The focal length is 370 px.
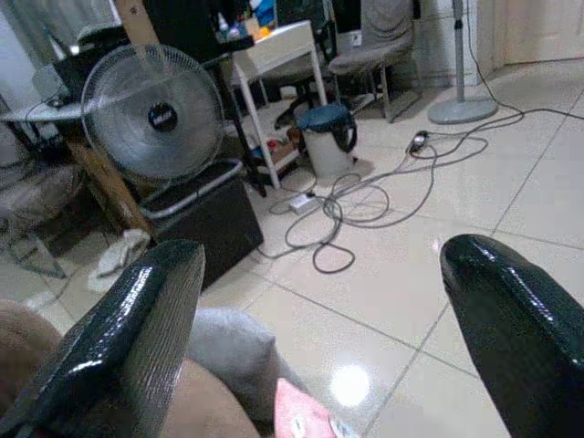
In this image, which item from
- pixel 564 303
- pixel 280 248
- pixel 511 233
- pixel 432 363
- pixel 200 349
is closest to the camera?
pixel 564 303

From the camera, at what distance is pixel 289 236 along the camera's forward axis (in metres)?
1.511

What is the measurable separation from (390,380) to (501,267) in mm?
939

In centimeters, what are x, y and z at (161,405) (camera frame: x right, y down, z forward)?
(-2.5, 3.6, 7.1)

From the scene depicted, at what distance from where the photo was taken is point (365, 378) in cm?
93.3

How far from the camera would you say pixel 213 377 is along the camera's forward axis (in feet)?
2.143

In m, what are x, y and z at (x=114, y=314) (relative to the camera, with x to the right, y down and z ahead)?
(-0.031, 0.017, 0.064)

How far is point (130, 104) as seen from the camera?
3.893 ft

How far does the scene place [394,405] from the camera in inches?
34.00

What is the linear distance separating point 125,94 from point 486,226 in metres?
1.252

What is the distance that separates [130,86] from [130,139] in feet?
0.548

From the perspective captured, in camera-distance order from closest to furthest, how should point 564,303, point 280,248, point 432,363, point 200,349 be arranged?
point 564,303 < point 200,349 < point 432,363 < point 280,248

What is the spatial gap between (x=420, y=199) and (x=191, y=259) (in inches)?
58.15

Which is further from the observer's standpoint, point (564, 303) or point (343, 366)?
point (343, 366)

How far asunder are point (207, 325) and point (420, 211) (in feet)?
3.220

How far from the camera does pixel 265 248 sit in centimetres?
149.3

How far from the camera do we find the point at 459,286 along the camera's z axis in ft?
0.312

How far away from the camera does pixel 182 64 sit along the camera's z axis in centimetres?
125.7

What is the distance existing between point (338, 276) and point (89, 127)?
3.013 feet

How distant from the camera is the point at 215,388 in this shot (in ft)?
1.998

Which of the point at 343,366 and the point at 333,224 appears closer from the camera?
the point at 343,366

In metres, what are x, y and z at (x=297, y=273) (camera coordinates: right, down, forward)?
(0.012, 0.195, 1.317)

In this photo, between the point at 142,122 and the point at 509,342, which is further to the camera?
the point at 142,122
